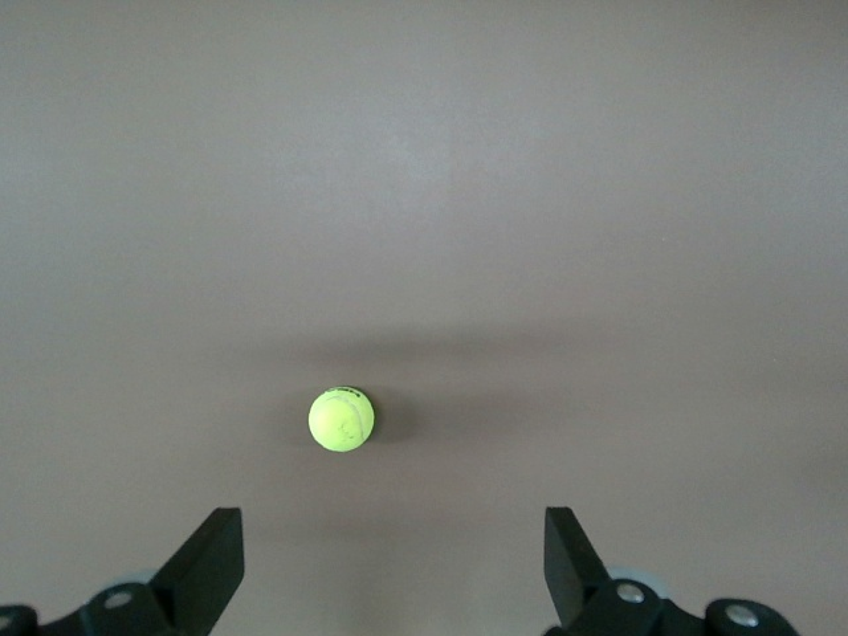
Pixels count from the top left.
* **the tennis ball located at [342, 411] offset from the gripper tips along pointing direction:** 33 cm
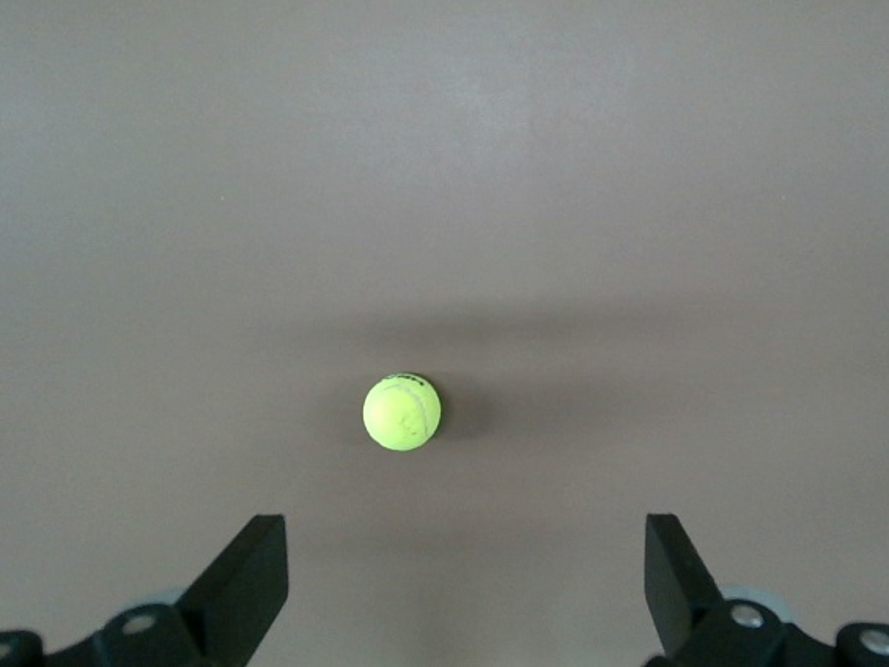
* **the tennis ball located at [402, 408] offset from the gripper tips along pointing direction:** 33 cm
